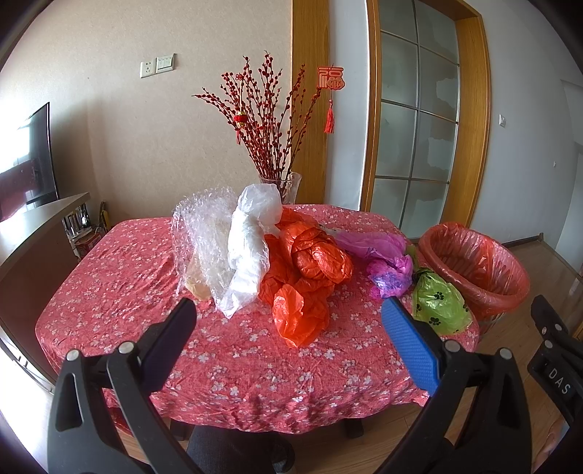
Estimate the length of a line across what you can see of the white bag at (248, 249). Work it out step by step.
Physical size ≈ 16.3 cm
Edges: (234, 313), (264, 183)
Size in pixels = √((264 − 234)² + (313 − 183)²) = 133 px
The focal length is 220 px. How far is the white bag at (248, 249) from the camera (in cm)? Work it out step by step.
Depth = focal length × physical size ÷ size in pixels = 220 × 16.3 ÷ 133 = 27.0 cm
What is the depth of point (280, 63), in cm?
72.9
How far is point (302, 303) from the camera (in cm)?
23.7
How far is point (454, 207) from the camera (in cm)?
141.3
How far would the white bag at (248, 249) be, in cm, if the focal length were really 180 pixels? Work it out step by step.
Depth = focal length × physical size ÷ size in pixels = 180 × 16.3 ÷ 133 = 22.1 cm
